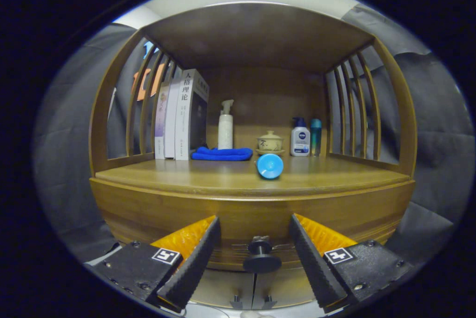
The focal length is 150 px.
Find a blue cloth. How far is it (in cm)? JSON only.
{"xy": [226, 153], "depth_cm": 35.5}
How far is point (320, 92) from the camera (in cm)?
48.1
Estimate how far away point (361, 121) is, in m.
0.298
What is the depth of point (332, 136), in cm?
47.3
